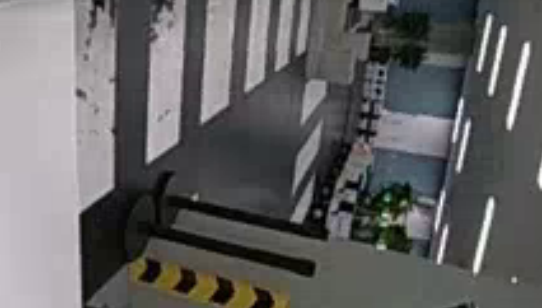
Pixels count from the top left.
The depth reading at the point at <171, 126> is 2.94 m.
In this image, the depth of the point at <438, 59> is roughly 15.04 m.
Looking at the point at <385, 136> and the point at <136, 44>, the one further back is the point at <385, 136>.
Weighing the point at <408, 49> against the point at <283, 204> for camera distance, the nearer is the point at <283, 204>.
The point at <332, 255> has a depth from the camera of 3.12 m.
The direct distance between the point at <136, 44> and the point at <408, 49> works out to 13.39 m.
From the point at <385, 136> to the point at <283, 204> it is 9.40 m.
